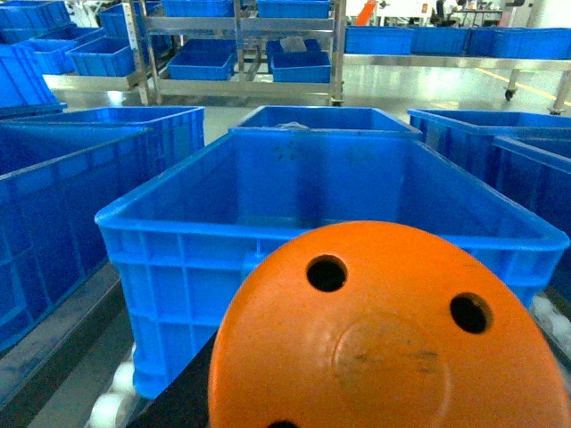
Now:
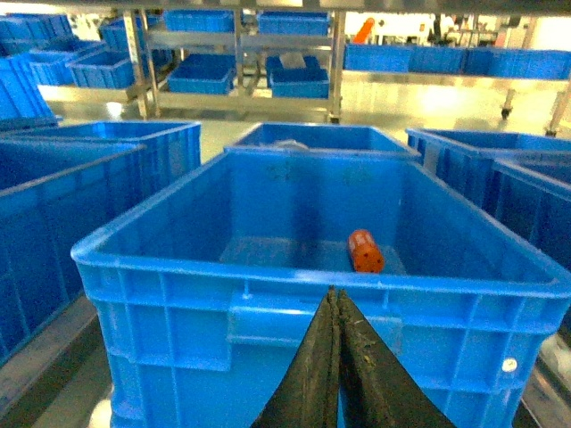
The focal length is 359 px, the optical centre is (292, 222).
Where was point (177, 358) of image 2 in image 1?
[195, 315]
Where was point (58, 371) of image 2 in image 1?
[81, 337]
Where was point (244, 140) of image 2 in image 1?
[247, 122]
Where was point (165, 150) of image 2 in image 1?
[170, 134]
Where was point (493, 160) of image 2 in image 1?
[494, 137]
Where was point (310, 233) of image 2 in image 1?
[315, 211]
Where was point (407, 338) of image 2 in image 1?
hidden
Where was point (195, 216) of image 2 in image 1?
[204, 193]
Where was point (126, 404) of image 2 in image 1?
[147, 361]
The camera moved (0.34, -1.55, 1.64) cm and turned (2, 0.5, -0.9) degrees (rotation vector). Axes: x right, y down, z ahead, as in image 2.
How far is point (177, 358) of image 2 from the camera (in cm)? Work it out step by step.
Match in image 1: (195, 315)
Lens distortion: small
With the camera's turn undone = (195, 315) rotated by (-2, -0.5, 0.9) degrees = (189, 327)
Parallax in y = 327 − 358 = -31 px
Pixels from centre = 327 − 222 = 105 px
Depth = (focal length × move down − pixels from centre × move ahead) ÷ parallax = (359 × (-1.55) − 105 × 1.64) ÷ (-31) = (-556.45 − 172.2) ÷ (-31) = -728.65 ÷ (-31) = 23.5 cm
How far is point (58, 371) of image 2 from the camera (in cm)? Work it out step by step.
Match in image 1: (81, 337)
Lens distortion: small
With the camera's turn undone = (81, 337) rotated by (-2, -0.5, 0.9) degrees = (72, 348)
Parallax in y = 348 − 371 = -23 px
Pixels from centre = 348 − 222 = 126 px
Depth = (focal length × move down − pixels from centre × move ahead) ÷ parallax = (359 × (-1.55) − 126 × 1.64) ÷ (-23) = (-556.45 − 206.64) ÷ (-23) = -763.09 ÷ (-23) = 33.2 cm
